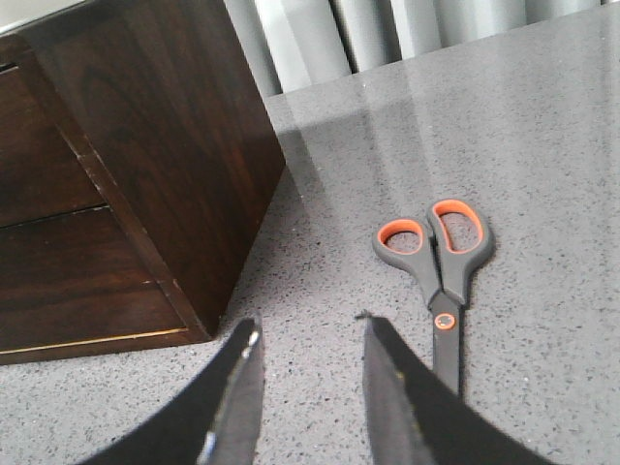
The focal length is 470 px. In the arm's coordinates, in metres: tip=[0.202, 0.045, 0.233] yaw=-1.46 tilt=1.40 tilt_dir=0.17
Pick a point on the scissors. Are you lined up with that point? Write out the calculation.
Scissors: at (441, 263)
Going straight down, the gripper lands: below the picture
Offset right in the picture ≈ 0.045 m
Offset up in the picture ≈ 0.156 m
Picture right, in the arm's axes = (cos(yaw), sin(yaw)) = (cos(-1.46), sin(-1.46)) = (0.111, -0.994)
Picture up, in the arm's axes = (-sin(yaw), cos(yaw)) = (0.994, 0.111)
Move = offset right × picture right + offset up × picture up = 0.045 × (0.111, -0.994) + 0.156 × (0.994, 0.111) = (0.160, -0.027) m
Goal = tip + move = (0.202, 0.045) + (0.160, -0.027) = (0.362, 0.018) m
Length of the move = √(0.160² + (-0.027)²) = 0.162 m
Lined up (within 0.02 m)? 0.162 ≥ 0.02, so no
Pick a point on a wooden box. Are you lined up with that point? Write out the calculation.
Wooden box: at (166, 145)
Going straight down, the gripper lands: below the picture
Offset right in the picture ≈ -0.091 m
Offset up in the picture ≈ 0.198 m
Picture right, in the arm's axes = (cos(yaw), sin(yaw)) = (cos(-1.46), sin(-1.46)) = (0.111, -0.994)
Picture up, in the arm's axes = (-sin(yaw), cos(yaw)) = (0.994, 0.111)
Move = offset right × picture right + offset up × picture up = -0.091 × (0.111, -0.994) + 0.198 × (0.994, 0.111) = (0.187, 0.112) m
Goal = tip + move = (0.202, 0.045) + (0.187, 0.112) = (0.389, 0.157) m
Length of the move = √(0.187² + 0.112²) = 0.218 m
Lined up (within 0.02 m)? 0.218 ≥ 0.02, so no
